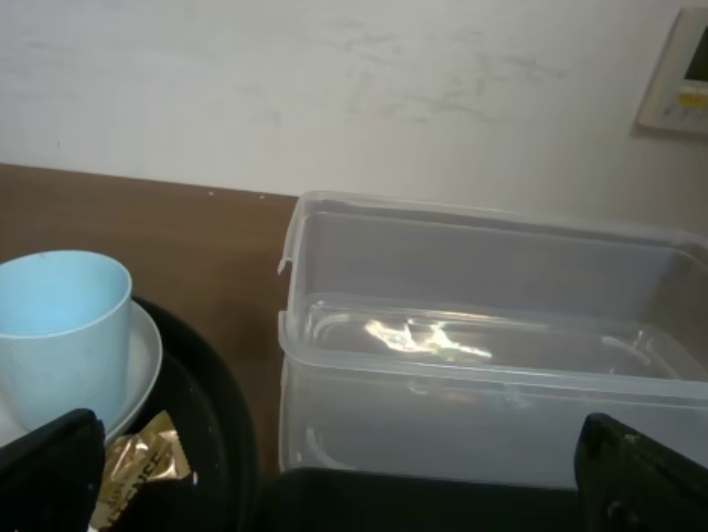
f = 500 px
gripper left or right of the round black serving tray at x=200, y=503? right
Which sideways direction, as seen in the image, moves the gripper toward the blue cup? left
Against the blue cup, is the round black serving tray at x=200, y=503 down or up in the picture? down
Will moving the gripper forward by 140mm undershoot the blue cup at the fingertips? Reply YES or NO. YES
